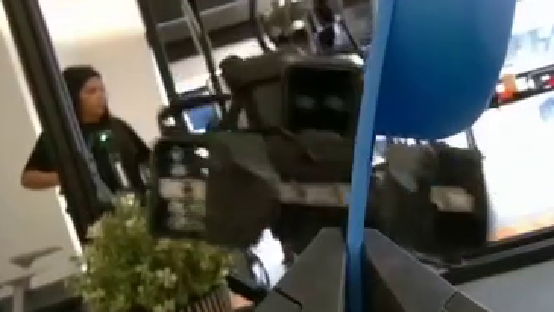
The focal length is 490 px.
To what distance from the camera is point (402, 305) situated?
71 millimetres

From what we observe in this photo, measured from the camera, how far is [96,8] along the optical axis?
3.872m

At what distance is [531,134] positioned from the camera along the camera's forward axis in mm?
3755

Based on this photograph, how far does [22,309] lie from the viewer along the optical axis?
6.787ft

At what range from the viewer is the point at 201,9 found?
368.9cm

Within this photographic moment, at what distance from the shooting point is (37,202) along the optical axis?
350.8cm

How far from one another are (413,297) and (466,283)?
2.145 feet

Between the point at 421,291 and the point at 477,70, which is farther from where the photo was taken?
the point at 477,70

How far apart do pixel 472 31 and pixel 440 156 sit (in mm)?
159

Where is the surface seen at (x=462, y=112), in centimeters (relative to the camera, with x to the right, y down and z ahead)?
(4.1, -1.0, 10.8)

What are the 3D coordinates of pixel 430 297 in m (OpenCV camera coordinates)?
(0.023, 0.021, 0.072)

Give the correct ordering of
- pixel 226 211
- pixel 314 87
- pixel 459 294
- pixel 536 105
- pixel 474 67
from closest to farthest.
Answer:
pixel 459 294, pixel 474 67, pixel 226 211, pixel 314 87, pixel 536 105

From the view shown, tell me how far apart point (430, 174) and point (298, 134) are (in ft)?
0.259

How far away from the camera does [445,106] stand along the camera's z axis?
107 millimetres

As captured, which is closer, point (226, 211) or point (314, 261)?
point (314, 261)

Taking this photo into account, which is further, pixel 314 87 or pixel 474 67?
pixel 314 87

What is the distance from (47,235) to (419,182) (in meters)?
3.653

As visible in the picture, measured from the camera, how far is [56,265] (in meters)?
2.450

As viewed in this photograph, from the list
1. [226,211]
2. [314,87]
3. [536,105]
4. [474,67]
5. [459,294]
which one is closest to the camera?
[459,294]

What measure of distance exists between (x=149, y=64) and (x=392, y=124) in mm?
3909

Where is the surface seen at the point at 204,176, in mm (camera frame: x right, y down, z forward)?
(-37, 11, 261)

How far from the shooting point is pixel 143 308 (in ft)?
1.588

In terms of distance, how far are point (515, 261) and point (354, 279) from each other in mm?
673
